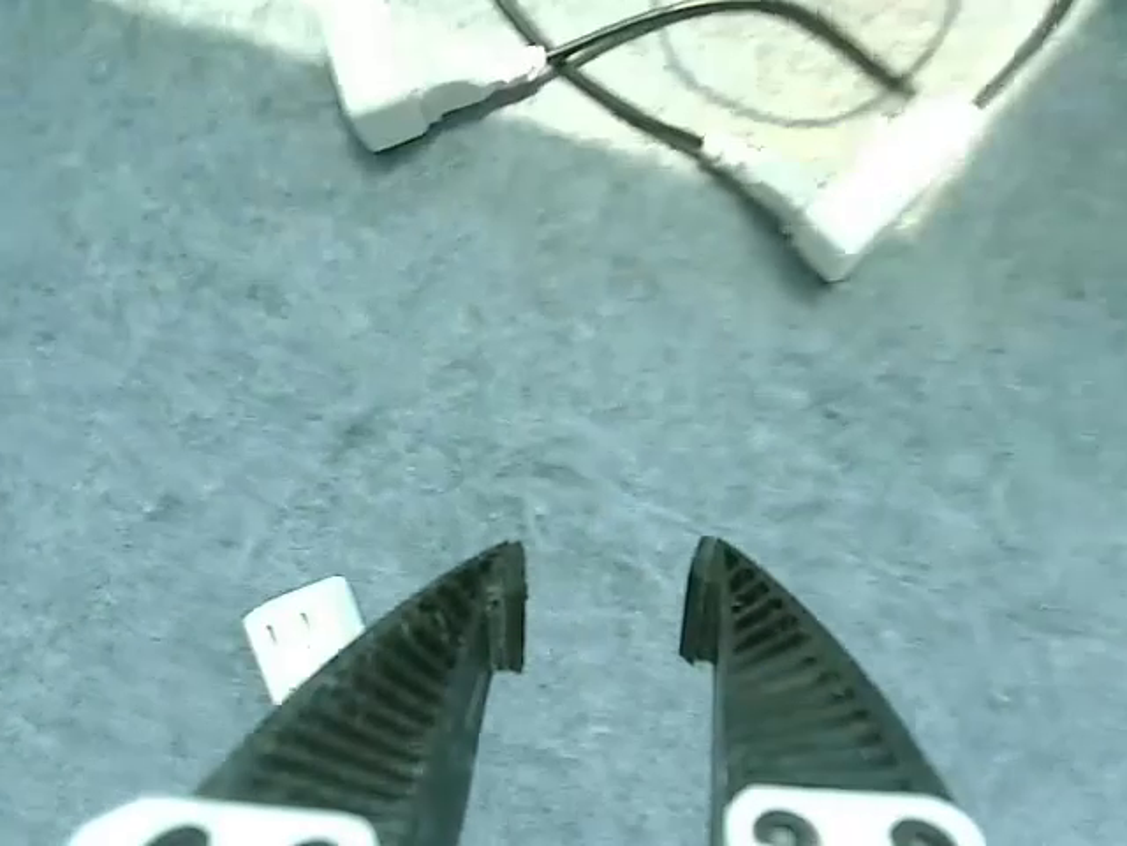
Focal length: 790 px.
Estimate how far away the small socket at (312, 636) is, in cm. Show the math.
True size ≈ 3.4 cm
Endpoints: (256, 659), (359, 617)
Apparent size = sqrt((359 - 256)^2 + (659 - 617)^2) = 111 px
Distance from the camera = focal length * true size / apparent size = 790 * 3.4 / 111 = 24.2 cm
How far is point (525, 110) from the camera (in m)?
0.25
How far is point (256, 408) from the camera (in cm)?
26.4
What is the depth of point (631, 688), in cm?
26.7
